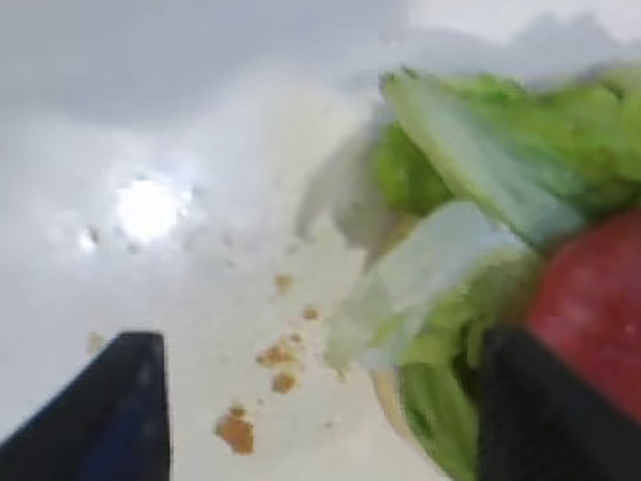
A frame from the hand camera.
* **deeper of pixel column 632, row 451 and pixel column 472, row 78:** Pixel column 472, row 78
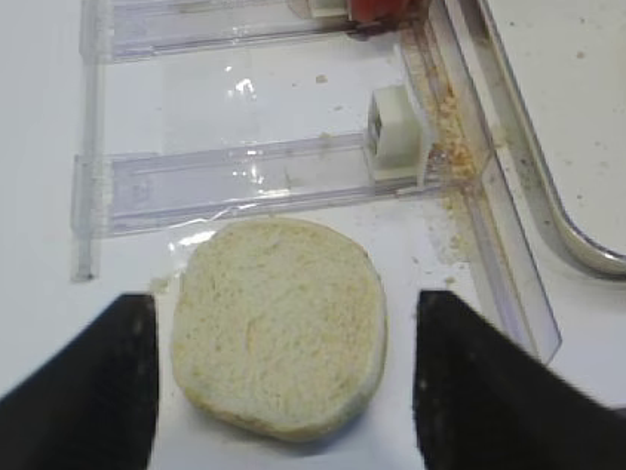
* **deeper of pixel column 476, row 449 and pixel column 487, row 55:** Pixel column 487, row 55
